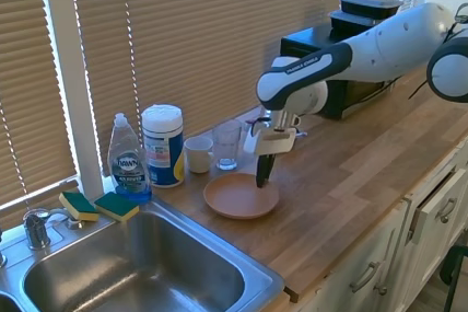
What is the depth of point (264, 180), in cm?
118.9
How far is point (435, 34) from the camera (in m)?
0.75
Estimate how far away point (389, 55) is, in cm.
81.4
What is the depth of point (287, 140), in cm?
120.6
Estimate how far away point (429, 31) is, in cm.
75.5
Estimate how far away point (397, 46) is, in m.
0.80
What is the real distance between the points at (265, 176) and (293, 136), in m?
0.14
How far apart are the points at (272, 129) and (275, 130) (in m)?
0.009
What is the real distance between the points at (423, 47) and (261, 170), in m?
0.52
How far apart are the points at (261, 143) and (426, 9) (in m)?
0.48
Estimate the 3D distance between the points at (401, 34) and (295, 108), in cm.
29.5
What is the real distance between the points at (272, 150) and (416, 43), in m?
0.47
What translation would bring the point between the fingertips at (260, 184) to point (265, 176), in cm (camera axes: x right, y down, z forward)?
0.9, -2.2, -1.9
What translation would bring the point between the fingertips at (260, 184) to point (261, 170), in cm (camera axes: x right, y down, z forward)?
-0.1, -4.0, -2.8
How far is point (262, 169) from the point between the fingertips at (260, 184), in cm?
5.3
